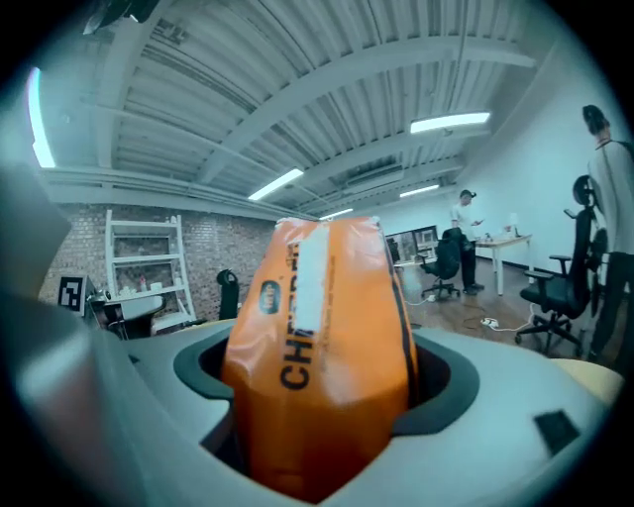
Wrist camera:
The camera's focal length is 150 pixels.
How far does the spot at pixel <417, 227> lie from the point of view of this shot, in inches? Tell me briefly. From the lens, the spot at pixel <417, 227> is about 172.9 inches away.
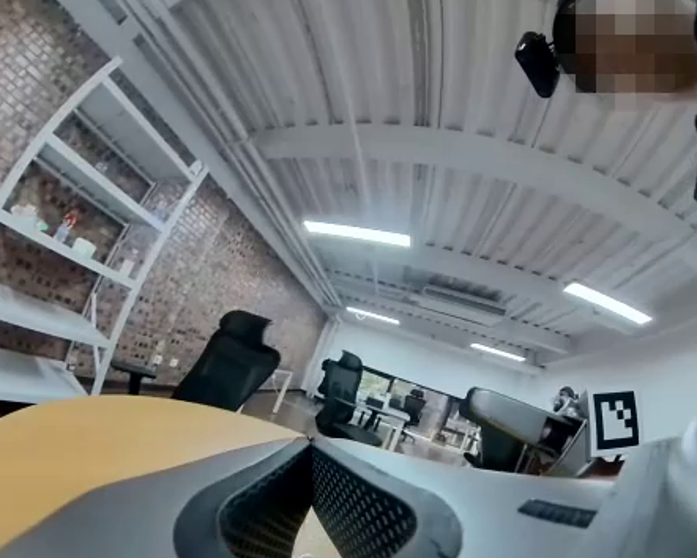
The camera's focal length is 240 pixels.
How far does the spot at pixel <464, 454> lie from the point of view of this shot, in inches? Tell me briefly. From the lens, the spot at pixel <464, 454> is about 91.6 inches away.
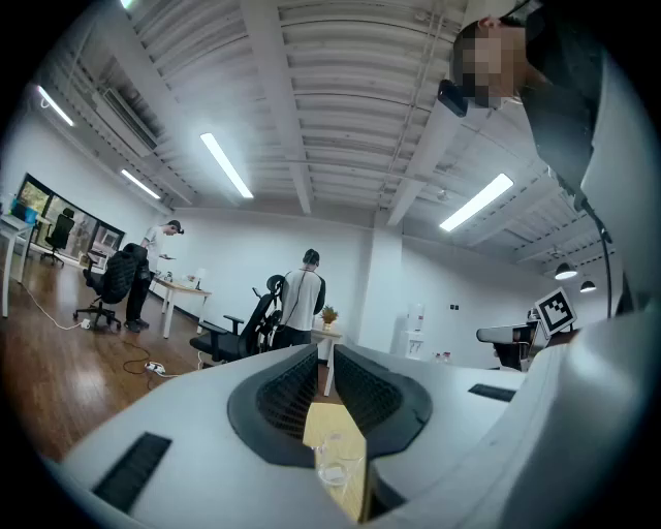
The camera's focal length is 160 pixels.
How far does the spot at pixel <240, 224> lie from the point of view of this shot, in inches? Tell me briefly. From the lens, the spot at pixel <240, 224> is about 119.4 inches away.
